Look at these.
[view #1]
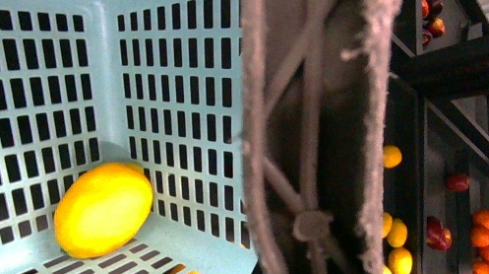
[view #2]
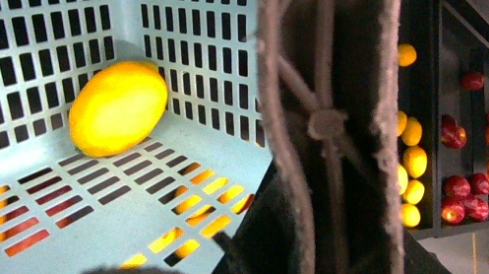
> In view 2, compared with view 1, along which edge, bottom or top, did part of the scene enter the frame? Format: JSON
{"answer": "bottom"}
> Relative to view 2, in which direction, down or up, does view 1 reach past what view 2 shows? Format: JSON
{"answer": "up"}
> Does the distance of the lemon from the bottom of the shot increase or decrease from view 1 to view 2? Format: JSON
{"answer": "increase"}
